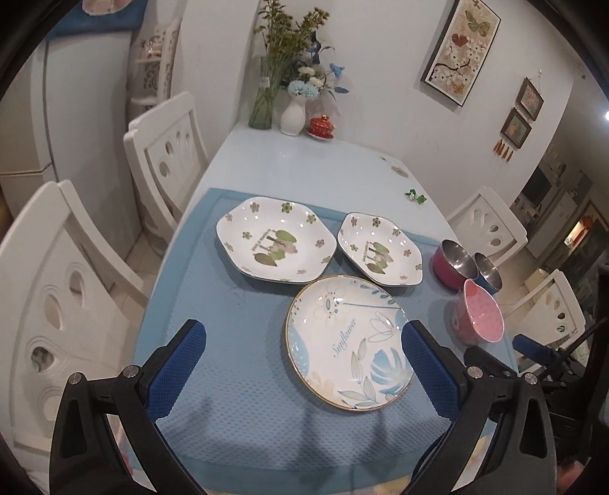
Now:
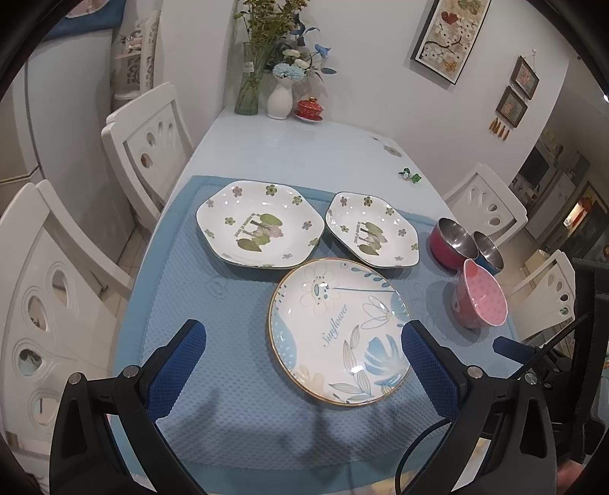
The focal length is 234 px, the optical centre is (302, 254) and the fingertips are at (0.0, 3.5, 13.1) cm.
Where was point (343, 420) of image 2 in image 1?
[350, 424]
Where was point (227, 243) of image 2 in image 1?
[245, 257]
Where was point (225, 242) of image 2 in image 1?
[243, 256]
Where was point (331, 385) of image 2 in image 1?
[340, 392]
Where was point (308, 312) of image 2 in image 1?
[320, 325]
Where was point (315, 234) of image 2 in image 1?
[328, 252]
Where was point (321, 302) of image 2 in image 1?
[332, 316]
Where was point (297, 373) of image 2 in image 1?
[310, 379]
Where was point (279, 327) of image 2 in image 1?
[294, 338]
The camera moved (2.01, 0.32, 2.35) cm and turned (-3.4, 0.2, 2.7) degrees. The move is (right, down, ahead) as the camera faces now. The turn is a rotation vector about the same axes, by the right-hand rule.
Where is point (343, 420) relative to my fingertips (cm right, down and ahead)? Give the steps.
Match in image 1: (350, 424)
Lens distortion: too large to triangulate
Depth by eye ≈ 21.8 cm
Right of the camera ≈ 4.8 cm
Down from the camera ≈ 19.2 cm
From the fingertips = (right, down, depth) − fingertips = (4.8, 19.2, 21.8) − (0.0, 3.5, 13.1) = (4.8, 15.7, 8.7) cm
Between the fingers? no
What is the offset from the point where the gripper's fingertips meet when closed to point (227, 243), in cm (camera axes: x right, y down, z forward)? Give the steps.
Match in image 1: (245, 257)
Lens distortion: too large to triangulate
Depth by eye ≈ 32.9 cm
Right of the camera ≈ -10.9 cm
Down from the camera ≈ -1.5 cm
From the fingertips = (right, down, depth) − fingertips = (-10.9, -1.5, 32.9) − (0.0, 3.5, 13.1) = (-10.9, -5.0, 19.8) cm
Between the fingers? no
